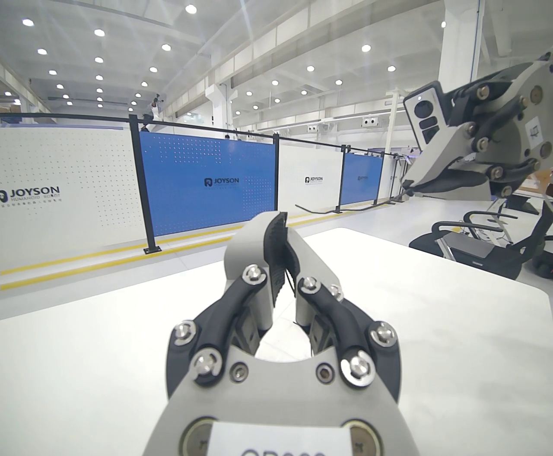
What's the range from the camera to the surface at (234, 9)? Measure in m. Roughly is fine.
3.71 m.
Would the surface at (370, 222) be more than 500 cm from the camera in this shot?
No.
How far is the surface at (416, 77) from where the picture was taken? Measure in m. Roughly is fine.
4.50 m.
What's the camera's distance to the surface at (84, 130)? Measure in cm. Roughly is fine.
133 cm.
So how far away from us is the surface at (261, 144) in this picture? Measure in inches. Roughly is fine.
88 in.
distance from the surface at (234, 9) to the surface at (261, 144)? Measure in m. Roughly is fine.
3.68 m.
